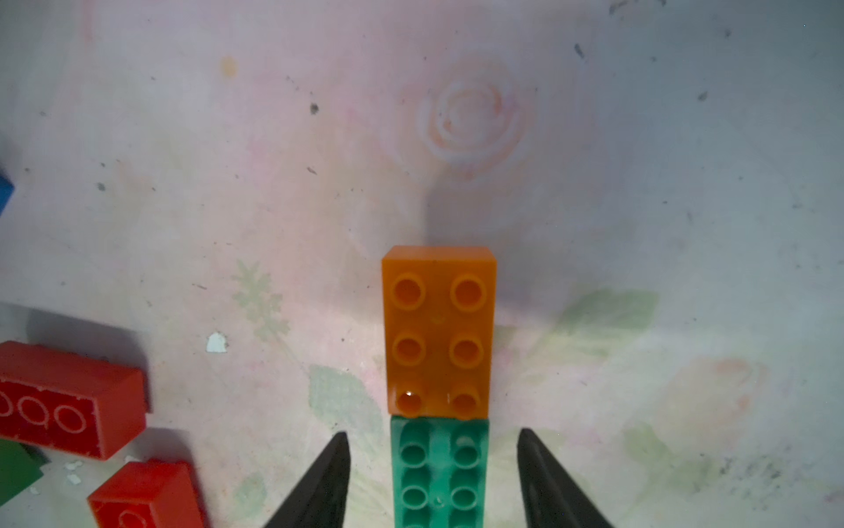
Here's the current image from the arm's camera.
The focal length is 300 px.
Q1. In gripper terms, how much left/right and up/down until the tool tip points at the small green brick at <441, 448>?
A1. Right by 0.4 cm; down by 0.1 cm.

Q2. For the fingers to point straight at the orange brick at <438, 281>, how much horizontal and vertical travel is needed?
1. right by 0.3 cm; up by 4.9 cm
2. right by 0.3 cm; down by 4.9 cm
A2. 1

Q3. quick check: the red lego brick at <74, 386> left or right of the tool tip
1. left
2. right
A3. 1

